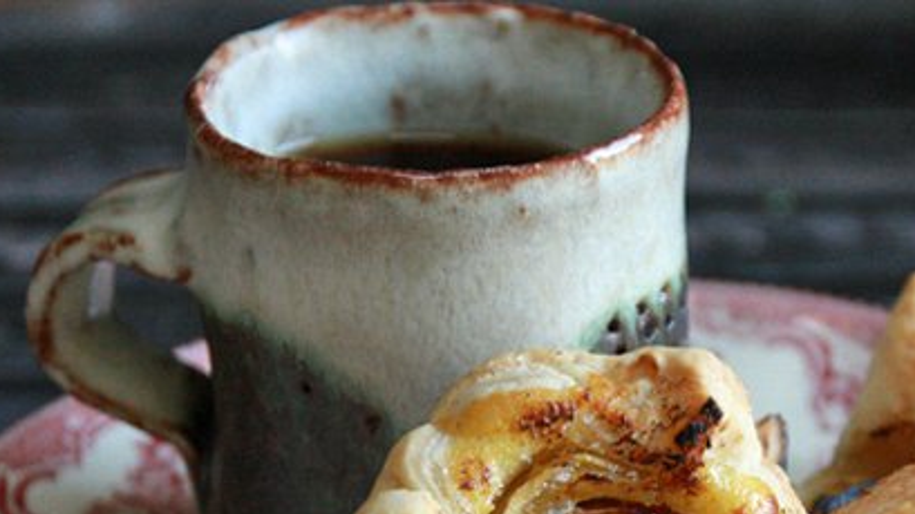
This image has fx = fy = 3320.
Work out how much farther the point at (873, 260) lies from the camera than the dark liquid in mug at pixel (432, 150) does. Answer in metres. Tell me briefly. Something like 0.17 meters.
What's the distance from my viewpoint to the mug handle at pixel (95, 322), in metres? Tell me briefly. Around 0.56 meters.
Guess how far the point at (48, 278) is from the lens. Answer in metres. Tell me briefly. It's 0.54 meters away.
